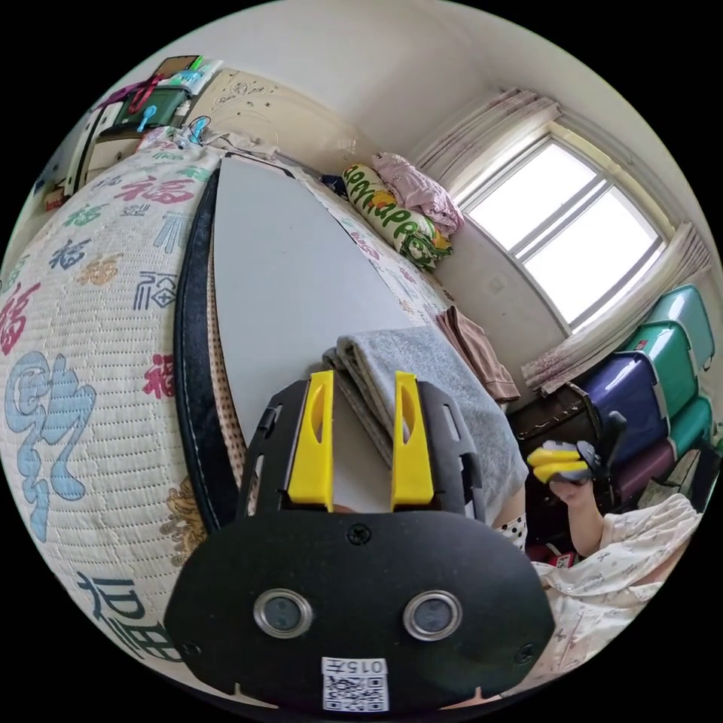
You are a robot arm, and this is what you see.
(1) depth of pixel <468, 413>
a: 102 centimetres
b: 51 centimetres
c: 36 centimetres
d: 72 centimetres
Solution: b
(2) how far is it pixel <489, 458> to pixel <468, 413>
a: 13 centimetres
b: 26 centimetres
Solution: a
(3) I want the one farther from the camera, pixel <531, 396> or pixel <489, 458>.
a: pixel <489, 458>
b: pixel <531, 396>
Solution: b
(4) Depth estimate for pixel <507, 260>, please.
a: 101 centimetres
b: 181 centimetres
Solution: b
